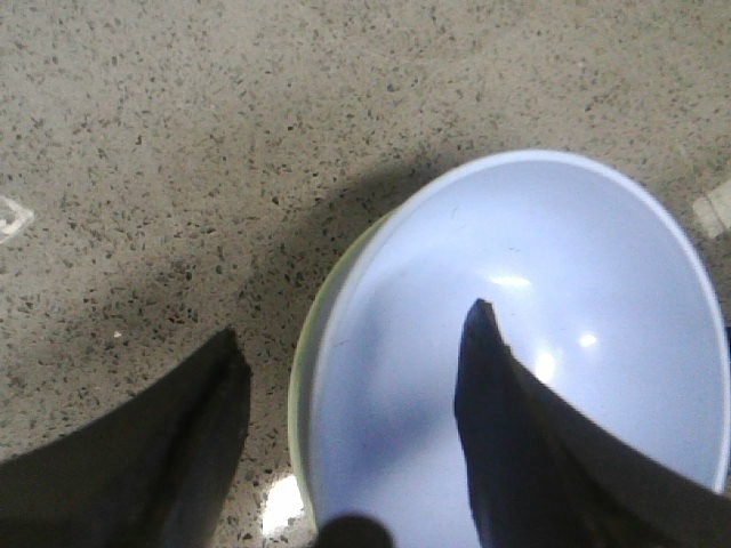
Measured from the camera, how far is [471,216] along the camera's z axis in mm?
174

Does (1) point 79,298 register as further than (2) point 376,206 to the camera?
No

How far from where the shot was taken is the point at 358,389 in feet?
0.574

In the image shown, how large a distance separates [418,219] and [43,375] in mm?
132

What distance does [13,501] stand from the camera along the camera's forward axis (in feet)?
0.204

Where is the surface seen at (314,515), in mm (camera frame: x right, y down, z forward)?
(-12, 63, 132)

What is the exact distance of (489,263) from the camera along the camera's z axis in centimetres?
19.2

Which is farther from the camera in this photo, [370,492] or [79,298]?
[79,298]

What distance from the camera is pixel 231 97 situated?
21.5cm

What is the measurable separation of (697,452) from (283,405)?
0.435ft

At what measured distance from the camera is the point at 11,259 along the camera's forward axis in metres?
0.189

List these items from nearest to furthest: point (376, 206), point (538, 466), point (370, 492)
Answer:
point (538, 466) < point (370, 492) < point (376, 206)

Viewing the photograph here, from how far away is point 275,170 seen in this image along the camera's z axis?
0.214m

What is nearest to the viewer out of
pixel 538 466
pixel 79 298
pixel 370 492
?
pixel 538 466

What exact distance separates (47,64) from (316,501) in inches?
6.96

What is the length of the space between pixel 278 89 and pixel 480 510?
0.558 ft

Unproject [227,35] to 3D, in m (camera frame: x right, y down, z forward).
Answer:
(-0.054, -0.083, 0.219)

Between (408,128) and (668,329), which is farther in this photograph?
(408,128)

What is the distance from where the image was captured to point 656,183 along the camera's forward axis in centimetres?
24.9

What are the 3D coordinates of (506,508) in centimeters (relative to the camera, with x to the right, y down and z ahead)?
(2.3, 4.2, 9.2)

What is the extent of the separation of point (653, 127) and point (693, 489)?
0.221 metres

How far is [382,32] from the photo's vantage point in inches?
9.21

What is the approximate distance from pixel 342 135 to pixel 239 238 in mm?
58
